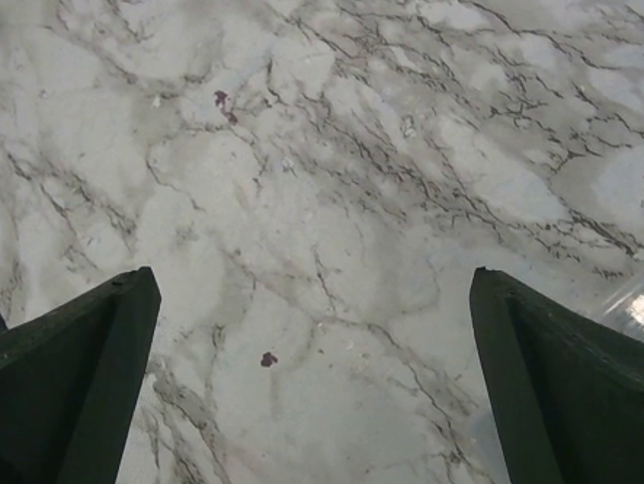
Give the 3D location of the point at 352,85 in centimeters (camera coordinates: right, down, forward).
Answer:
(1.6, -8.4, 30.2)

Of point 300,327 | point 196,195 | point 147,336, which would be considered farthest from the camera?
point 196,195

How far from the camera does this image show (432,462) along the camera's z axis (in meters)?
0.27

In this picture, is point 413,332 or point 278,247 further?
point 278,247

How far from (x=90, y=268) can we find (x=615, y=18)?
322mm

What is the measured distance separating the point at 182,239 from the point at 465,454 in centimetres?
19.0

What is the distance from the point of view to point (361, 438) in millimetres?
284

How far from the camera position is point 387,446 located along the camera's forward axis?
27.9cm

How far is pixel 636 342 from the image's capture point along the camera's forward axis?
0.09 m

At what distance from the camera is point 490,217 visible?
270 mm

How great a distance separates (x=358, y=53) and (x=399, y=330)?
14.8cm

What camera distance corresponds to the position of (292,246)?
30.7 centimetres

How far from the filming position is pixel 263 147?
31.8 centimetres

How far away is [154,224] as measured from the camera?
34.1cm

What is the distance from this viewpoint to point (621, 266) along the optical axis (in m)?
0.25

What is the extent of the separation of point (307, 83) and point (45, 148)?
192 mm

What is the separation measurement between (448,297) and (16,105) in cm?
32.4

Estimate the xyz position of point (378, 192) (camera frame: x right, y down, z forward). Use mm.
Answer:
(29, -25, 291)

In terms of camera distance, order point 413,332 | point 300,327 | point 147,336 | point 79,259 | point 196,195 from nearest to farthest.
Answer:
1. point 147,336
2. point 413,332
3. point 300,327
4. point 196,195
5. point 79,259

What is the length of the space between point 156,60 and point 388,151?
0.17m

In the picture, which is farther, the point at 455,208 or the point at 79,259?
the point at 79,259

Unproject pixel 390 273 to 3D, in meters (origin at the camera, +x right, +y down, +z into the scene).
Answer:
(0.034, 0.016, 0.286)
